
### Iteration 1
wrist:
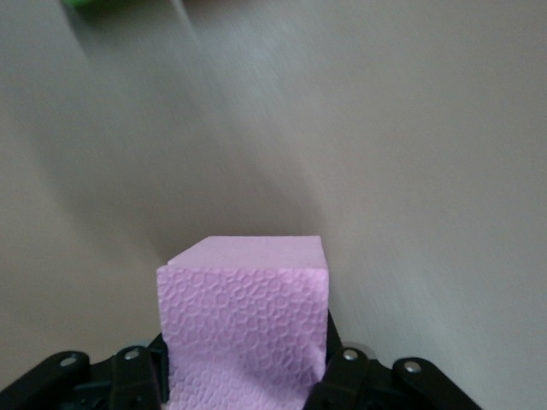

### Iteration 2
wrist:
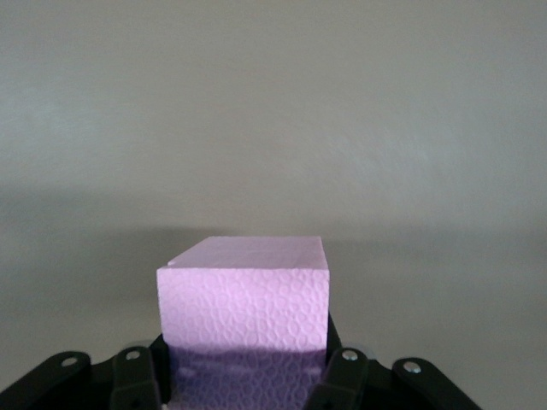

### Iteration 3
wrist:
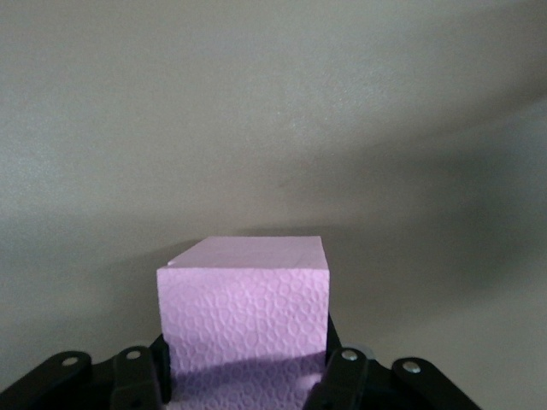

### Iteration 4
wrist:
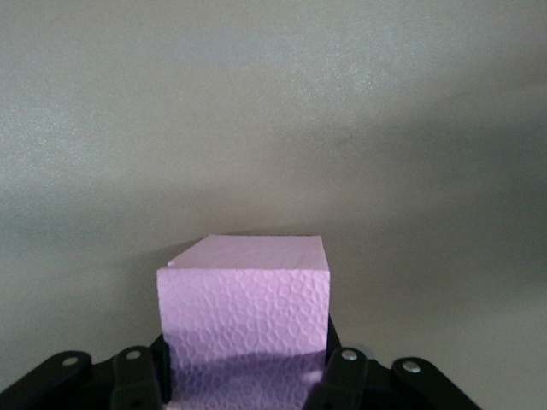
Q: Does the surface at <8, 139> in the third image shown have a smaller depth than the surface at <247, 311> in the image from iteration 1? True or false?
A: false
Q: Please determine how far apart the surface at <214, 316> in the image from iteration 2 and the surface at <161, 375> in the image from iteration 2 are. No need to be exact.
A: 1in
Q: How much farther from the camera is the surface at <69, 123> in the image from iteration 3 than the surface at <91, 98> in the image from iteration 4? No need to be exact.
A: 1in
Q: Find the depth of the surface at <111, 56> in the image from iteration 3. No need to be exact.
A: 7in
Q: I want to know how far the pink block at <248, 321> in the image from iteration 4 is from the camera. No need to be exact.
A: 4in
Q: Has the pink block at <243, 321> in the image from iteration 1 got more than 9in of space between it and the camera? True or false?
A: false
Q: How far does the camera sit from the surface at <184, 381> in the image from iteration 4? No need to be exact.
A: 5in
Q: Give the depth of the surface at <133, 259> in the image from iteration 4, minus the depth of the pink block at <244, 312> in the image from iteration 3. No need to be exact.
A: 2in
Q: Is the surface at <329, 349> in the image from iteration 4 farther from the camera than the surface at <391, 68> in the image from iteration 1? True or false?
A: false
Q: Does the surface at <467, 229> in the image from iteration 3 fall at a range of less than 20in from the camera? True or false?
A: true
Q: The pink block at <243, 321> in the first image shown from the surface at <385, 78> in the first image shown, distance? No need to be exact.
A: 6in
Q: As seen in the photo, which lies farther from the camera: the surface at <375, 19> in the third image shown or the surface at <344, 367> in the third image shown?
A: the surface at <375, 19> in the third image shown
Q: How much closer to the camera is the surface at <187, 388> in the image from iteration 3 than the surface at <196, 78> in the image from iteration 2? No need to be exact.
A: 6in
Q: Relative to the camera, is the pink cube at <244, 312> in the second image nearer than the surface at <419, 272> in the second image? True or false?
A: true
